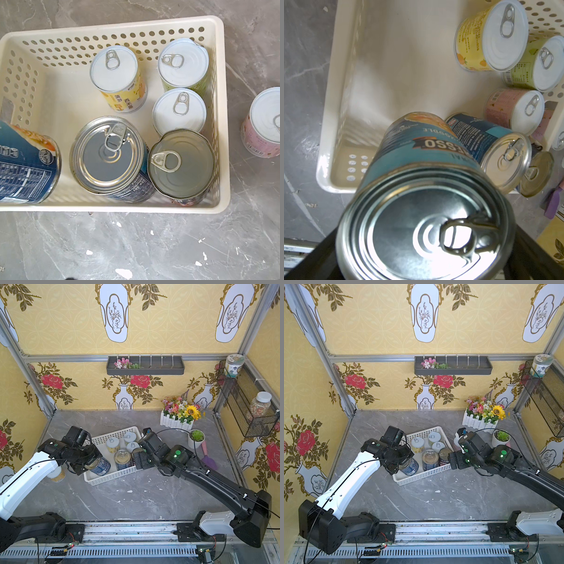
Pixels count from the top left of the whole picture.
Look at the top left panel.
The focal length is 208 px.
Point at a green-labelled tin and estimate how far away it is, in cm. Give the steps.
Position in the image: (183, 64)
Opposite edges: (158, 62), (208, 63)
Apparent size = √((208 - 158)² + (63 - 62)²) = 50 px
Actual size ≈ 7.4 cm
Depth = focal length × actual size / apparent size = 208 × 7.4 / 50 = 30.8 cm
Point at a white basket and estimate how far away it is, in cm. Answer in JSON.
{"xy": [95, 206], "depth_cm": 25.8}
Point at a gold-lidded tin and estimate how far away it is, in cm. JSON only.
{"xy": [181, 162], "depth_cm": 22.7}
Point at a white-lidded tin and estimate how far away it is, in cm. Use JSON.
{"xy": [179, 111], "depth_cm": 29.1}
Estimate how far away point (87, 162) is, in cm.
23.8
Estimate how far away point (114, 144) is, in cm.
23.9
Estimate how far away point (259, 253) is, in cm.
29.7
